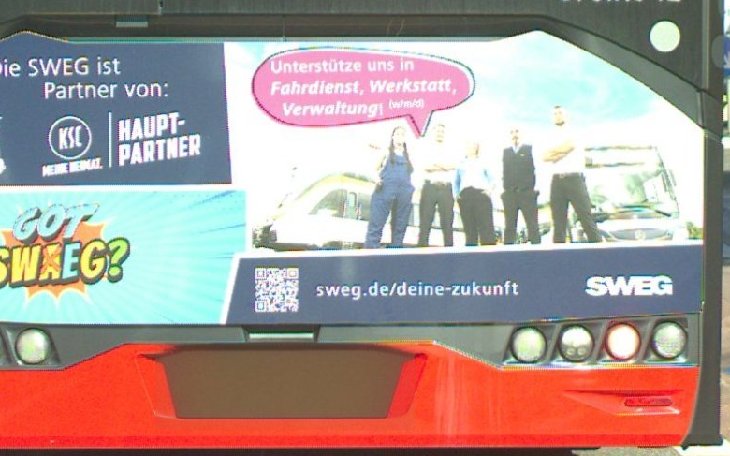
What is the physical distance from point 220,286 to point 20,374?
0.66 meters

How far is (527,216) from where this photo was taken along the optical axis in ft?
29.8

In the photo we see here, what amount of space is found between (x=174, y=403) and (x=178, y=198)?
57 cm

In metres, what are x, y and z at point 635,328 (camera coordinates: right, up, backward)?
(0.77, -0.28, -9.15)

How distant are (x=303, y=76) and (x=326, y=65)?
0.62ft

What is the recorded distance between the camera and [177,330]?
29.7 ft

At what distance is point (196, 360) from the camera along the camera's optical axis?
9.13 meters

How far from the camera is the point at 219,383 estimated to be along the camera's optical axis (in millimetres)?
9164

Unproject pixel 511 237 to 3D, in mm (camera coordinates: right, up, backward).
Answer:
(413, -25, -9050)

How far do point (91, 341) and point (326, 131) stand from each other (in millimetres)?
963

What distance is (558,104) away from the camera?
29.7 feet

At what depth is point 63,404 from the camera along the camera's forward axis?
29.9 ft

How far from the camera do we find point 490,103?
904 centimetres

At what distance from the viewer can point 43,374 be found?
29.7 ft

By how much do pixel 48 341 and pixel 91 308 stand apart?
187mm

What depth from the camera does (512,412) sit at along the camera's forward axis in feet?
29.9

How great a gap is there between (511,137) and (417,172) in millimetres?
283

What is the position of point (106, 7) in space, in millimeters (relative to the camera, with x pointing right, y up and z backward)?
(-733, 618, -9053)
